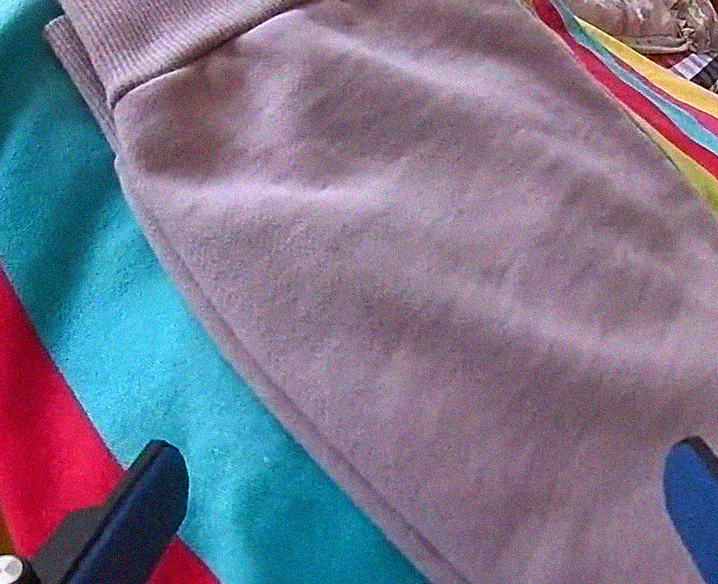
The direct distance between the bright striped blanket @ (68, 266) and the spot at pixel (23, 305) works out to 1.7 centimeters.
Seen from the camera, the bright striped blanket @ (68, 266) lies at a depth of 14.8 centimeters.
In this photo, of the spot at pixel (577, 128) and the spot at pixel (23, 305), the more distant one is the spot at pixel (577, 128).
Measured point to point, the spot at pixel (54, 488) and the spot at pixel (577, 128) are 20.0 centimeters apart.
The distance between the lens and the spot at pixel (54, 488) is 12.6 centimeters.
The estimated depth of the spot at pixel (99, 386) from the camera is 13.6 centimeters.
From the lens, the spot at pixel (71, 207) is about 15.4 centimeters away.
